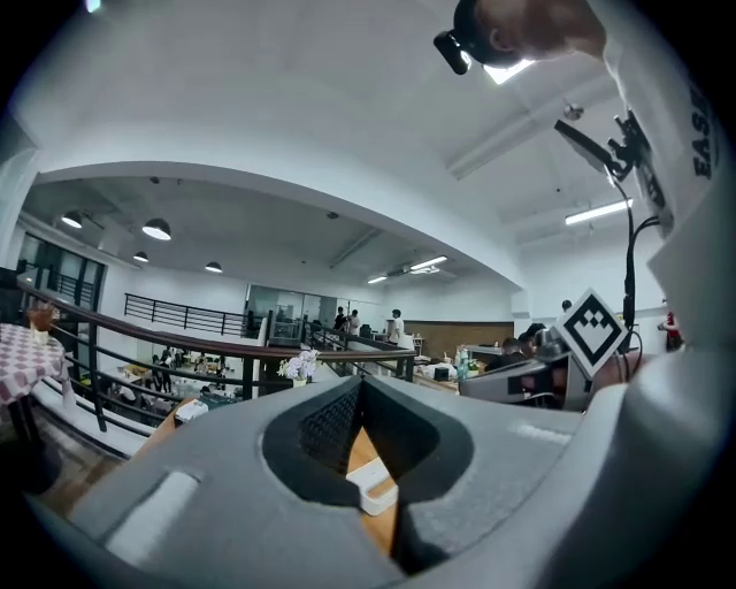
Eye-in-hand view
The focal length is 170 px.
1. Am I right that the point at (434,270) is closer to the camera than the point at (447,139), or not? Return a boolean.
False
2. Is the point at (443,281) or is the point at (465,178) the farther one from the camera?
The point at (443,281).
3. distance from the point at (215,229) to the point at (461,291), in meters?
7.71 m.
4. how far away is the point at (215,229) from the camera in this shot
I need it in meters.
4.18 m.
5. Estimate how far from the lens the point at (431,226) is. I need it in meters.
1.75 m.
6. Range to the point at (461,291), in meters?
4.84 m.
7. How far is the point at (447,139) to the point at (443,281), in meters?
4.31 m.
